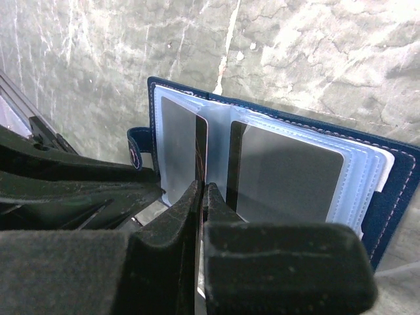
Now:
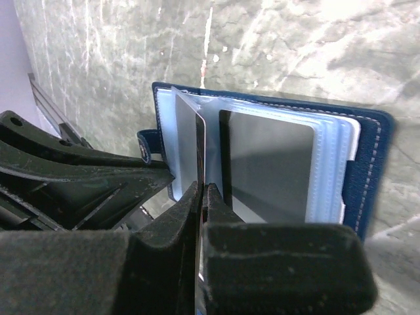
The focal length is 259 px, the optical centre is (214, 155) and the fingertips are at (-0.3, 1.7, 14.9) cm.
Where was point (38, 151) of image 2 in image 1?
[9, 158]
